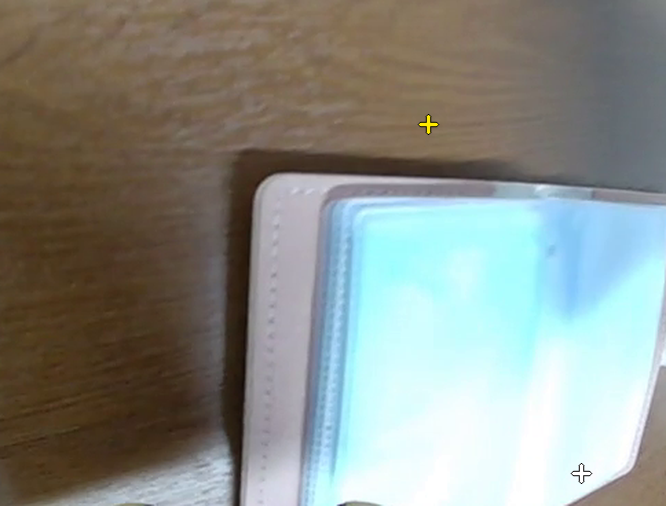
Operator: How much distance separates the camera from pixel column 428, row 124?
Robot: 0.12 m
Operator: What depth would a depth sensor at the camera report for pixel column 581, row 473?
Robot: 0.18 m
